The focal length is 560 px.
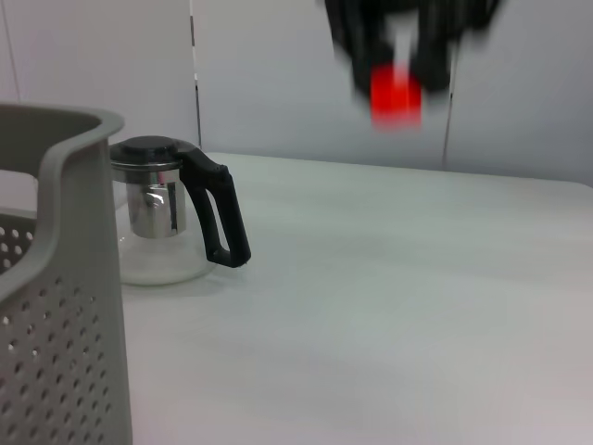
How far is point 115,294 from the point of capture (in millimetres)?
274

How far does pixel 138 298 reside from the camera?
0.489 m

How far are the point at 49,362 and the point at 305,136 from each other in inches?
26.76

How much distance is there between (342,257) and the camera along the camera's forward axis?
0.564 metres

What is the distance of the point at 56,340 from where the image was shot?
231 mm

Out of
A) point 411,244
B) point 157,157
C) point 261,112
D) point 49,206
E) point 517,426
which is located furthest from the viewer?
point 261,112

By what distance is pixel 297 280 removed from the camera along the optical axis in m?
0.520

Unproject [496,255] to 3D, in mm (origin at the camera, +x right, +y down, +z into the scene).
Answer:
(206, 29, 571)

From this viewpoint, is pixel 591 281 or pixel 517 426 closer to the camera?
pixel 517 426

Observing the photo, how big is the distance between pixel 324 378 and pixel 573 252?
33.2cm

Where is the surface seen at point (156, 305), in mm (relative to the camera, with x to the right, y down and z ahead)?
(-114, 67, 479)

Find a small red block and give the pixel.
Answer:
(397, 92)

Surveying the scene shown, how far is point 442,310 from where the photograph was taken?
475 mm

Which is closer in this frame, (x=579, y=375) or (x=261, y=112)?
(x=579, y=375)

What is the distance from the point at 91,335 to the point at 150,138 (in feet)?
0.927

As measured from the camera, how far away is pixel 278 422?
0.352 metres

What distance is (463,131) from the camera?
813 mm

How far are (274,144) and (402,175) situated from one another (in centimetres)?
20.8
